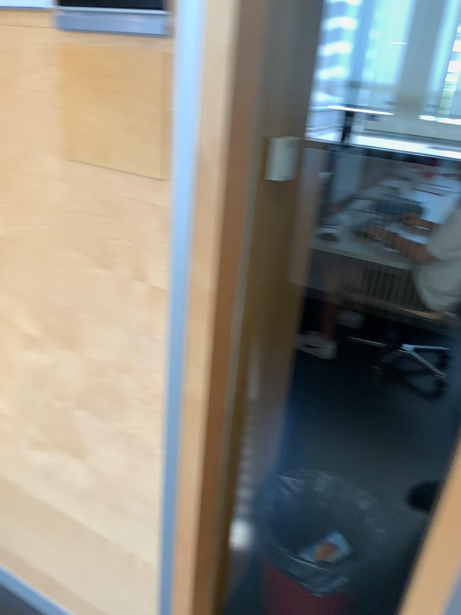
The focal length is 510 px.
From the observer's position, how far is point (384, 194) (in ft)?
11.0

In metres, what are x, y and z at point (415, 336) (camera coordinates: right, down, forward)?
(1.13, 0.22, 3.12)

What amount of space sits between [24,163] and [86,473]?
2.30 ft

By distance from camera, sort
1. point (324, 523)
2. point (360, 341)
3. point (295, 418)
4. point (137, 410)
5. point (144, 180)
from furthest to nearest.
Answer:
point (360, 341) > point (295, 418) > point (324, 523) > point (137, 410) > point (144, 180)

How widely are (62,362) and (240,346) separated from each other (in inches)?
16.4

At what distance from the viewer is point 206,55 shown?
713 mm

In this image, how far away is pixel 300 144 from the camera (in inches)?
43.3

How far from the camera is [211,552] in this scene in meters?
1.17

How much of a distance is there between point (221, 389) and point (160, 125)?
515 mm

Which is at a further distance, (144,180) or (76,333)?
(76,333)

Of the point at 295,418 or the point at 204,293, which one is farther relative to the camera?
the point at 295,418

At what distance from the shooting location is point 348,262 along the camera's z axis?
2.74 metres

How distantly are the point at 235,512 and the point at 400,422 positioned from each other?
4.19 feet

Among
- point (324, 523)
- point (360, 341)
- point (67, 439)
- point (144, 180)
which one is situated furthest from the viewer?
point (360, 341)

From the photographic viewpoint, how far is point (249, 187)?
3.46 ft

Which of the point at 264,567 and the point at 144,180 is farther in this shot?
the point at 264,567

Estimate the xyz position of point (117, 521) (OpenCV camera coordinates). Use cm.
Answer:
(-26, 52, 119)

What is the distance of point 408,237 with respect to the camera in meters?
2.82

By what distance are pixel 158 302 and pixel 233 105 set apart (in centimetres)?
34

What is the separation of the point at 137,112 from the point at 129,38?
0.34ft

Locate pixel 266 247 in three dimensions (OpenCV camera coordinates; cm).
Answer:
(9, -13, 123)

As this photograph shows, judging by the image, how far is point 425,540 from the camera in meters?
0.83

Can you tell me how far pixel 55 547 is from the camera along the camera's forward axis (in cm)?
141
